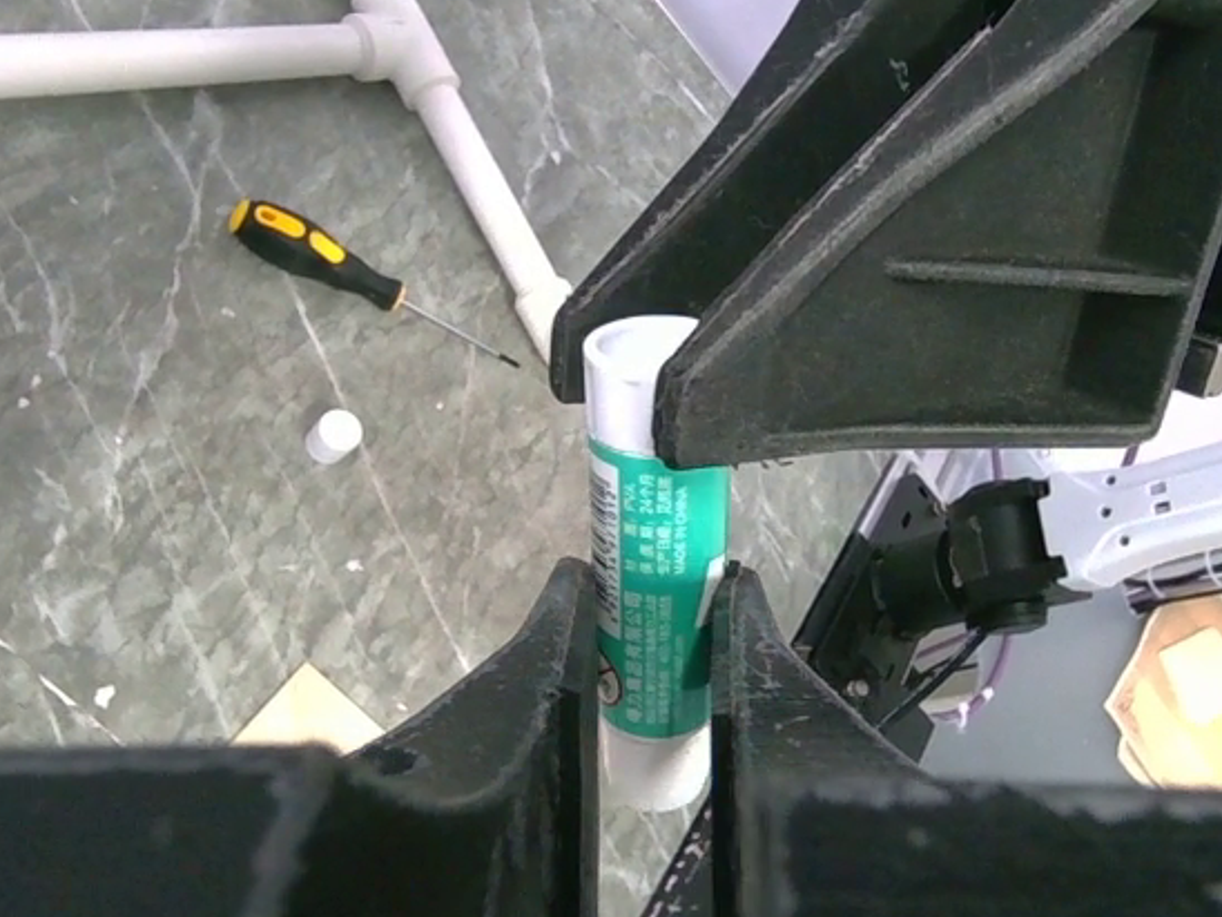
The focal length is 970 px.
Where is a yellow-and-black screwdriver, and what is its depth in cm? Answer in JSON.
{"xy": [277, 230], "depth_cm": 44.8}
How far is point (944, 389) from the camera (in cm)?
13.4
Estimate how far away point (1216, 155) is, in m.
0.13
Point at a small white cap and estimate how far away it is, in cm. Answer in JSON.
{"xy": [335, 436], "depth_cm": 43.9}
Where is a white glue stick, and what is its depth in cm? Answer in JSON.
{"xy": [656, 507], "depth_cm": 12.5}
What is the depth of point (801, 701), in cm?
9.2
